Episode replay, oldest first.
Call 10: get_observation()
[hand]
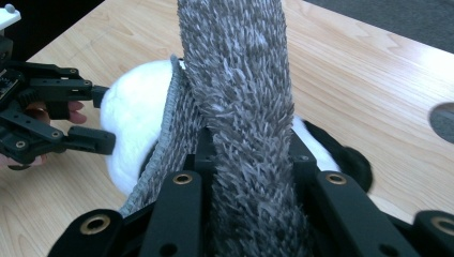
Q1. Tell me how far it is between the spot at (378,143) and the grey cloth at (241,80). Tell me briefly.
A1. Just about 21.9 cm.

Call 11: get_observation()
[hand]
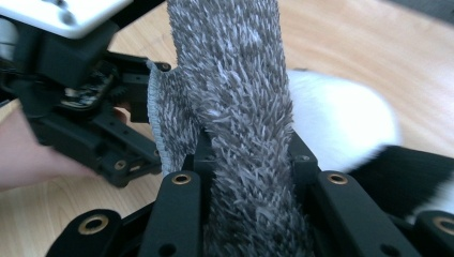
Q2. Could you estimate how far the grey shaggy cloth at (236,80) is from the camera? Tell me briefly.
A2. It's about 8.1 cm away.

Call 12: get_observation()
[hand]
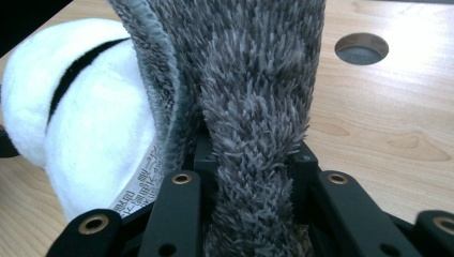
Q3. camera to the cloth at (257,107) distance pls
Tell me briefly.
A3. 7.4 cm.

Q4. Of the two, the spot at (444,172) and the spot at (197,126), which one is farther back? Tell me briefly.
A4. The spot at (444,172) is the farther one.

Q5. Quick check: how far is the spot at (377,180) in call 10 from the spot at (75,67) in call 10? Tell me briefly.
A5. Roughly 43.6 cm.

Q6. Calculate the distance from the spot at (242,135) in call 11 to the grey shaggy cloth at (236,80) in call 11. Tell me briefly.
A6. I get 1.9 cm.

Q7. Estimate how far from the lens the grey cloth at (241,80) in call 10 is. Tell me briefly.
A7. 8.2 cm.

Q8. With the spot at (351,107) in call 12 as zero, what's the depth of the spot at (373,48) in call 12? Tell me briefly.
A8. The spot at (373,48) in call 12 is 3.6 cm farther back.

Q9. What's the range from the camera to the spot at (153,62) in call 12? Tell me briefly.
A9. I'd say 9.2 cm.

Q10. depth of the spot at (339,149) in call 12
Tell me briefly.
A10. Close to 18.9 cm.

